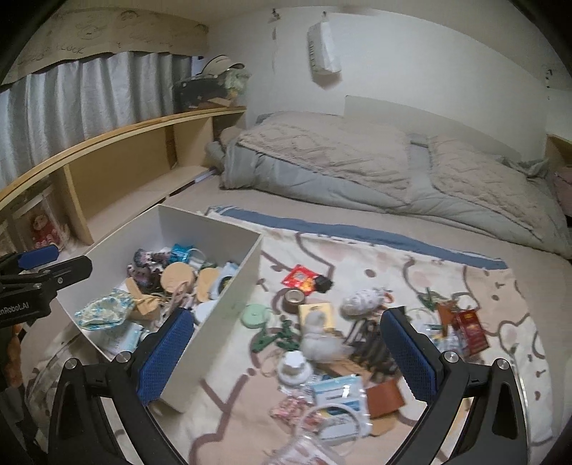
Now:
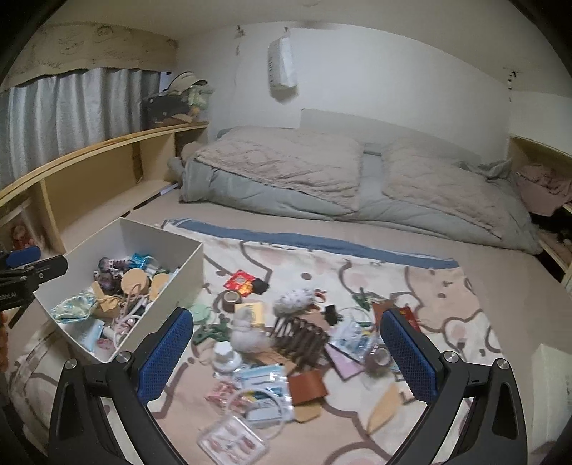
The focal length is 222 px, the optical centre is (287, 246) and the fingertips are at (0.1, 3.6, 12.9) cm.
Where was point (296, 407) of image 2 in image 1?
[372, 421]
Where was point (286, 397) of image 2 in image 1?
[364, 411]
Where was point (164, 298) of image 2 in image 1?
[226, 299]
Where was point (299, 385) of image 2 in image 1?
[377, 397]
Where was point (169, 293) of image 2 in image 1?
[230, 293]
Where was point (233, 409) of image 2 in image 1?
[305, 427]
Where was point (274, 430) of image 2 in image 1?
[347, 447]
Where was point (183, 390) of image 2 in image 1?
[243, 407]
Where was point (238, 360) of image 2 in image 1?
[309, 370]
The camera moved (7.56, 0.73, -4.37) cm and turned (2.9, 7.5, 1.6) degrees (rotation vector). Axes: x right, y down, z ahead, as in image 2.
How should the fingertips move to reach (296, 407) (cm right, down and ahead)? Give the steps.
Same point in image 1: (372, 421)
Lens distortion: too large to triangulate
Estimated depth ~ 24.6 cm
Right of the camera ~ 1.2 cm
Down from the camera ~ 22.2 cm
Offset = (right, down, depth) - fingertips = (1.2, 22.2, 24.6) - (0.1, 3.6, 12.9) = (1.1, 18.6, 11.7) cm
Between the fingers? no
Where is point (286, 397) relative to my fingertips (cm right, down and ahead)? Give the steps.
Same point in image 1: (364, 411)
Lens distortion: too large to triangulate
Estimated depth ~ 25.2 cm
Right of the camera ~ -0.2 cm
Down from the camera ~ 20.7 cm
Offset = (right, down, depth) - fingertips = (-0.2, 20.7, 25.2) - (0.1, 3.6, 12.9) = (-0.3, 17.1, 12.3) cm
Between the fingers? no
